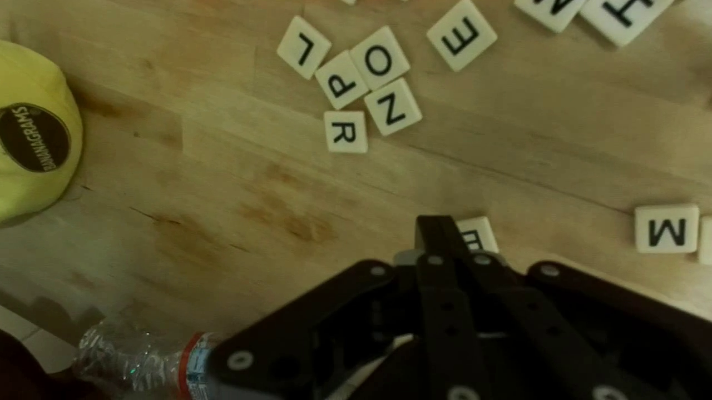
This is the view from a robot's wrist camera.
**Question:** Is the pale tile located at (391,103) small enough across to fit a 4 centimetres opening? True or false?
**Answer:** true

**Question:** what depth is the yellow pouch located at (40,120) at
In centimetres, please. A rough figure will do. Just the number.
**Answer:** 22

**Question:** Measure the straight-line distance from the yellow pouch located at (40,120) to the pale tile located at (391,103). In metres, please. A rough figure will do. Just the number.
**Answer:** 0.19

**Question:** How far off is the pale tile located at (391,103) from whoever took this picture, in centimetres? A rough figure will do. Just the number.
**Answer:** 17

